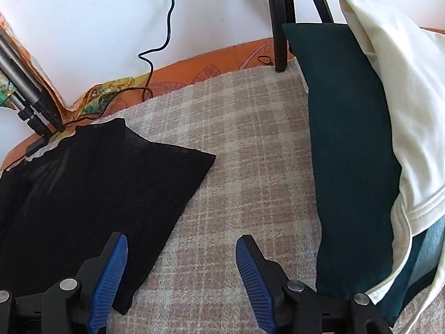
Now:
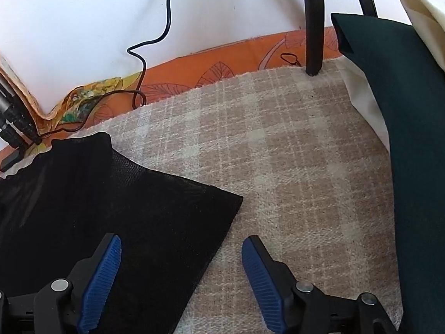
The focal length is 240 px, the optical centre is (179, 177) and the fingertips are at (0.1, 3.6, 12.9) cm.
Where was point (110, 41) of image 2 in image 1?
[122, 47]
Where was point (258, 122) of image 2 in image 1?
[232, 107]
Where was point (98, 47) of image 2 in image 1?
[114, 52]
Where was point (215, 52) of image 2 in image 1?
[208, 56]
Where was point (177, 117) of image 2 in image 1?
[175, 106]
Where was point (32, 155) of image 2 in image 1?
[56, 140]
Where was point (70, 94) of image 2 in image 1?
[90, 90]
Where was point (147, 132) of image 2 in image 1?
[152, 118]
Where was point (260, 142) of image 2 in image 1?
[231, 120]
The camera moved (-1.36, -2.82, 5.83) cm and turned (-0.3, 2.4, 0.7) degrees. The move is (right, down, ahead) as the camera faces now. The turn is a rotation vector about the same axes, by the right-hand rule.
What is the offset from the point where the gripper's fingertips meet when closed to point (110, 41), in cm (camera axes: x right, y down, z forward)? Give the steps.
Match in image 1: (122, 47)
Lens distortion: too large to triangulate
Depth ~ 23.2 cm
Right of the camera ~ -7.8 cm
Down from the camera ~ -15.4 cm
Offset = (right, down, depth) - fingertips = (-7.8, -15.4, 23.2) - (0.1, 3.6, 12.9) = (-7.9, -19.0, 10.3) cm
Between the fingers? no
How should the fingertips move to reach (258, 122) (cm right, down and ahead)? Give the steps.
Match in image 1: (232, 107)
Lens distortion: small
Corrected for the turn = (232, 107) rotated by (0.3, -2.4, -0.7) degrees = (221, 106)
Disparity in x = 221 - 258 = -37 px
Pixels from centre = 221 - 179 = 42 px
Depth = (focal length * move right - pixels from centre * move ahead) / disparity = (240 * (-1.36) - 42 * 5.83) / (-37) = (-326.4 - 244.86) / (-37) = -571.26 / (-37) = 15.4 cm
Right of the camera ~ 5.4 cm
Down from the camera ~ -3.7 cm
Offset = (right, down, depth) - fingertips = (5.4, -3.7, 15.4) - (0.1, 3.6, 12.9) = (5.3, -7.3, 2.5) cm
Between the fingers? no
